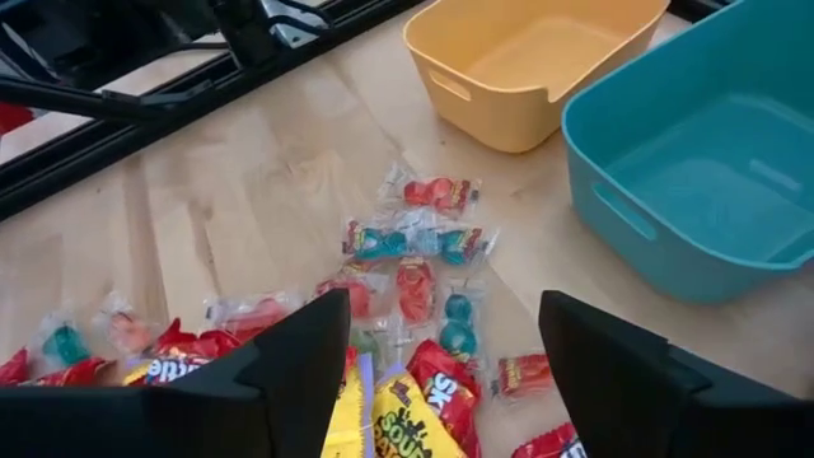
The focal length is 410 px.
Drawing a vertical line through the red packet at [557, 438], how many of the yellow packet at [411, 437] and the red packet at [557, 438] lie strictly to its left in the picture: none or one?
Answer:
one
To slide the red packet at [557, 438] until it touches the yellow packet at [411, 437], which way, right or left, must the red packet at [557, 438] be pushed as seen in the image?
Answer:
left
Is the smooth teal plastic bin at [688, 129] neither left of the centre nor in the exact middle of the photo?
Answer:
yes
